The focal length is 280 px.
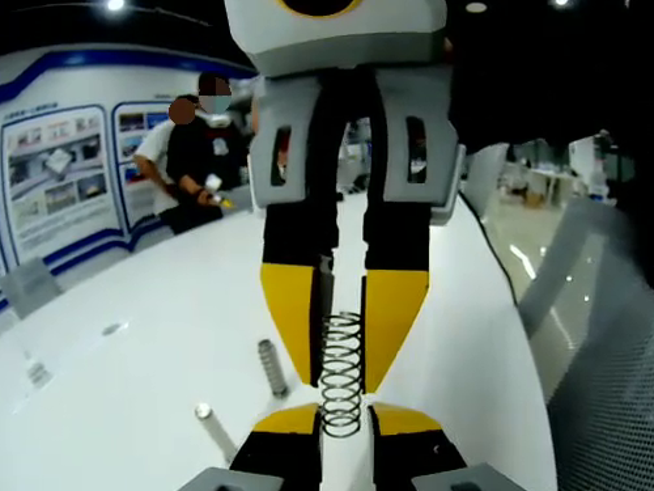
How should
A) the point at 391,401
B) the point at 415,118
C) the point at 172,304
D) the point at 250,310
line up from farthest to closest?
the point at 172,304 > the point at 250,310 > the point at 391,401 > the point at 415,118

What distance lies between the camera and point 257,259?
1.970 ft

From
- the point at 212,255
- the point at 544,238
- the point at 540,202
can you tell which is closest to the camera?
the point at 212,255

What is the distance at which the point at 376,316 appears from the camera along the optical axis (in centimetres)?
8.4

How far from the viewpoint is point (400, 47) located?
3.12 inches

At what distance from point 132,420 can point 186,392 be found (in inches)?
2.74

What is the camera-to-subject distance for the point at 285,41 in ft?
0.260

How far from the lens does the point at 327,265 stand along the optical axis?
10.3cm

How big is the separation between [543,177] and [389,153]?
14.903ft

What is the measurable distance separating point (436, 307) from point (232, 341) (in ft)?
0.846

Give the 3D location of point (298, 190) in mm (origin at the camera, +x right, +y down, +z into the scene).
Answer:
(-10, -20, 97)

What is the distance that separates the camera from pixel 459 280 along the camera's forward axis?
0.384m

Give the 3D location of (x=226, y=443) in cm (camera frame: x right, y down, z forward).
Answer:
(-7.0, 13.1, 14.4)

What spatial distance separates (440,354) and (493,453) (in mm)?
122

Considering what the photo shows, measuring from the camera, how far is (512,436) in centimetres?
13.1

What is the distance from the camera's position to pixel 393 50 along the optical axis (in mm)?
81

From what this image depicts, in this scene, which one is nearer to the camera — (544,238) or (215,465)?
(215,465)

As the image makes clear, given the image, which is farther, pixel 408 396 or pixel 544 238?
pixel 544 238

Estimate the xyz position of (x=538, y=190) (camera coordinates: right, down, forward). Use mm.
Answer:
(3148, -929, 3246)

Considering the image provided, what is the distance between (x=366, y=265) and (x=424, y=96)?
0.066 m

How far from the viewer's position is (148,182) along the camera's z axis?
1.940 metres

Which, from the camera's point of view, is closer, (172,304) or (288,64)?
(288,64)

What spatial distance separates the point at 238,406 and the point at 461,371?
20.4 centimetres
